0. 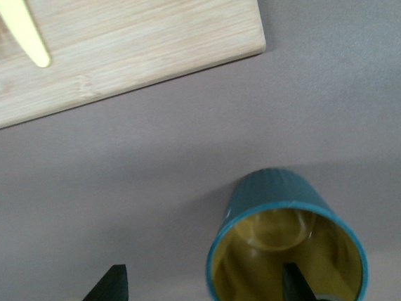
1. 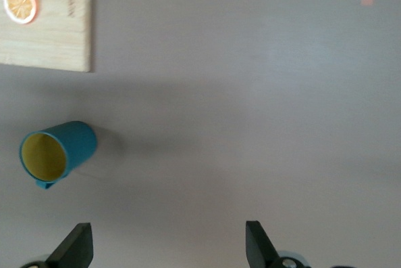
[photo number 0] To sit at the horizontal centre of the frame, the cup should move left.
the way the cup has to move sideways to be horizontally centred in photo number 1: right.
